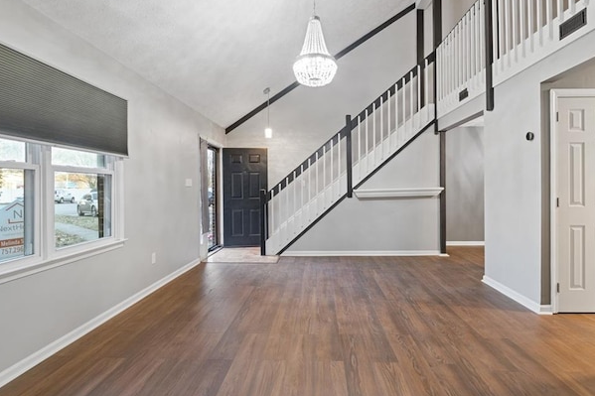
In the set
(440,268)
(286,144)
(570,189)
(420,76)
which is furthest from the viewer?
(286,144)

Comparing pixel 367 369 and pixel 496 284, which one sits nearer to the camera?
pixel 367 369

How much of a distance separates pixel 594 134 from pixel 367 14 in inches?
169

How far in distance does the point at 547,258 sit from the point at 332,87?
5.06 m

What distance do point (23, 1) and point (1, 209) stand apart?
4.79ft

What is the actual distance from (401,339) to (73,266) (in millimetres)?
2836

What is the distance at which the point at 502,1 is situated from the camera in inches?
138

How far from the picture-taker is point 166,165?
4172mm

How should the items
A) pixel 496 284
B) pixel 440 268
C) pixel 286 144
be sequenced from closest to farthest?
1. pixel 496 284
2. pixel 440 268
3. pixel 286 144

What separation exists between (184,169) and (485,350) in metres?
4.31

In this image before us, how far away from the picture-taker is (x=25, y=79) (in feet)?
7.06

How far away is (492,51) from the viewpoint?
366 cm

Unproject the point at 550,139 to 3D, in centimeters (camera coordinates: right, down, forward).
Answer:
(250, -58, 296)

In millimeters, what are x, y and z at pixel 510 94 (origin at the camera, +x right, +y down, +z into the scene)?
(2399, -1165, 3380)

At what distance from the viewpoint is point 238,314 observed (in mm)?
3123

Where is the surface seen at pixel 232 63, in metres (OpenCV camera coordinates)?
(-0.92, -1.93, 4.36)

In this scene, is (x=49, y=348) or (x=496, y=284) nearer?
(x=49, y=348)

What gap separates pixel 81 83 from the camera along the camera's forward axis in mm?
2689

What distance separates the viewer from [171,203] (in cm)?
433

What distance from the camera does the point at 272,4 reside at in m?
3.78

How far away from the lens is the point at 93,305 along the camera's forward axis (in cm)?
283

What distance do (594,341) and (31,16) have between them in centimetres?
499

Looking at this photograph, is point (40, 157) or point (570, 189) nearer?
point (40, 157)
